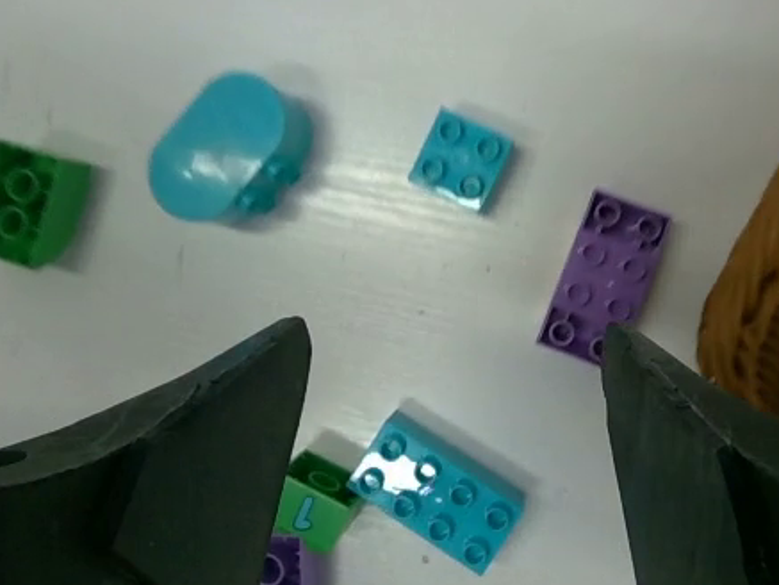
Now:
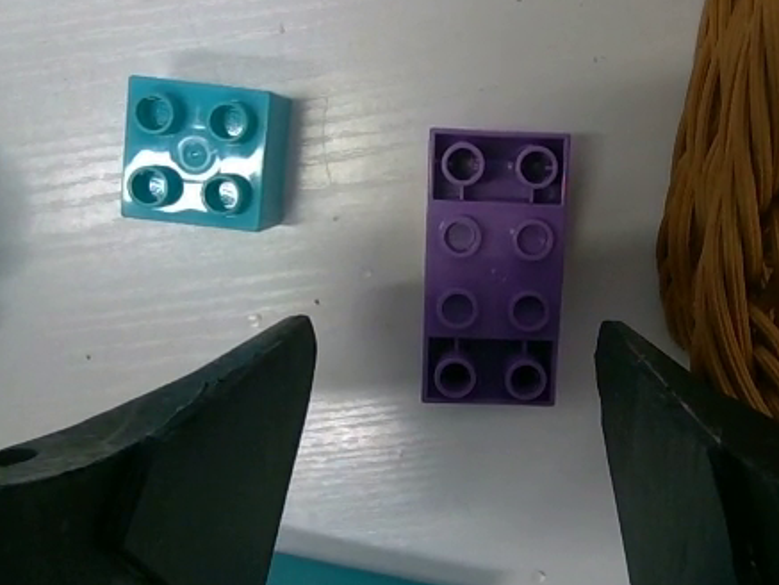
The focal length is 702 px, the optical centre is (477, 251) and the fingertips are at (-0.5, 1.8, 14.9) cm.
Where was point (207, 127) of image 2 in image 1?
[474, 147]
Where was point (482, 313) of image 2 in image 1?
[589, 301]
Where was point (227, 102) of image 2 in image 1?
[490, 137]
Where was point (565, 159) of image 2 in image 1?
[665, 231]
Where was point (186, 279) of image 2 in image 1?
[422, 227]
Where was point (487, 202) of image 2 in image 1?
[613, 239]
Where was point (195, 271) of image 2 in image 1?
[429, 225]
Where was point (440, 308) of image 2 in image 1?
[566, 290]
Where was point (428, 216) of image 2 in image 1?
[576, 236]
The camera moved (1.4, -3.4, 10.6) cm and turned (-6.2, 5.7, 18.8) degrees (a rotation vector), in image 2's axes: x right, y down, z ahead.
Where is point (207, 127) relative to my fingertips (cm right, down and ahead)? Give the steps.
In image 1: (474, 147)
Lens distortion: small
With the camera's turn undone = (474, 147) rotated by (6.2, -5.7, -18.8) degrees = (357, 86)
Disparity in x = 357 - 207 = 150 px
Pixels from centre = 357 - 477 = -120 px
Depth = (focal length × move right - pixels from centre × move ahead) / disparity = (702 × 1.4 - (-120) × 10.6) / 150 = (982.8 - (-1272)) / 150 = 2254.8 / 150 = 15.0 cm
Right of the camera = (x - centre x) × depth / focal length = (207 - 477) × 15.0 / 702 = -5.8 cm
Down from the camera = (y - centre y) × depth / focal length = (127 - 251) × 15.0 / 702 = -2.6 cm
Offset = (right, down, depth) - fingertips = (-5.8, -2.6, 15.0) - (-0.5, 1.8, 14.9) = (-5.3, -4.4, 0.1) cm
Is that point where the fingertips would close? no
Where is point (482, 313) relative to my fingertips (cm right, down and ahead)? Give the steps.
In image 1: (589, 301)
Lens distortion: small
With the camera's turn undone = (589, 301) rotated by (6.2, -5.7, -18.8) degrees = (517, 199)
Disparity in y = 199 - 313 = -114 px
Pixels from centre = 199 - 251 = -52 px
Depth = (focal length × move down - pixels from centre × move ahead) / disparity = (702 × (-3.4) - (-52) × 10.6) / (-114) = (-2386.8 - (-551.2)) / (-114) = -1835.6 / (-114) = 16.1 cm
Right of the camera = (x - centre x) × depth / focal length = (482 - 477) × 16.1 / 702 = 0.1 cm
Down from the camera = (y - centre y) × depth / focal length = (313 - 251) × 16.1 / 702 = 1.4 cm
Offset = (right, down, depth) - fingertips = (0.1, 1.4, 16.1) - (-0.5, 1.8, 14.9) = (0.6, -0.4, 1.2) cm
Is that point where the fingertips would close? maybe
